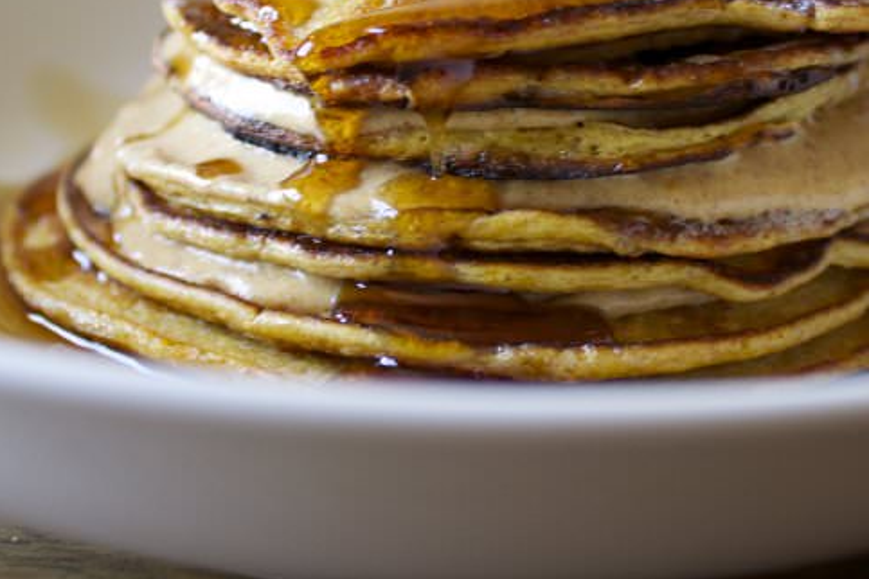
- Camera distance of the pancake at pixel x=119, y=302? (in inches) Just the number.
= 12
